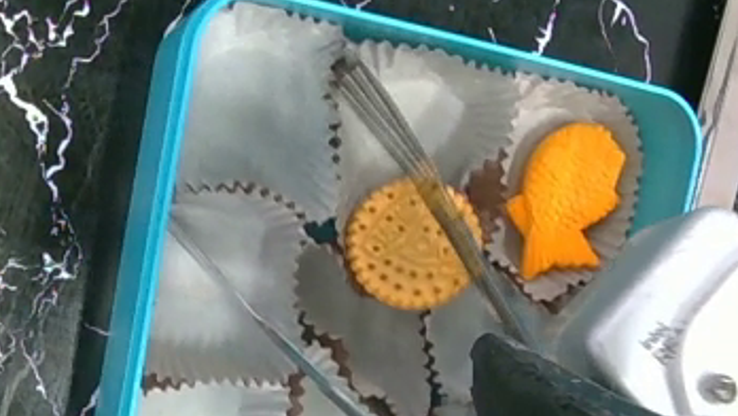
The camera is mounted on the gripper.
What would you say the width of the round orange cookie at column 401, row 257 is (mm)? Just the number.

36

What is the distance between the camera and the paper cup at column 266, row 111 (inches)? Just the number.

11

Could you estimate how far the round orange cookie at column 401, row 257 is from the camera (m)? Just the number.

0.29

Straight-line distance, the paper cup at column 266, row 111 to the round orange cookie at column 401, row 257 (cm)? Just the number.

7

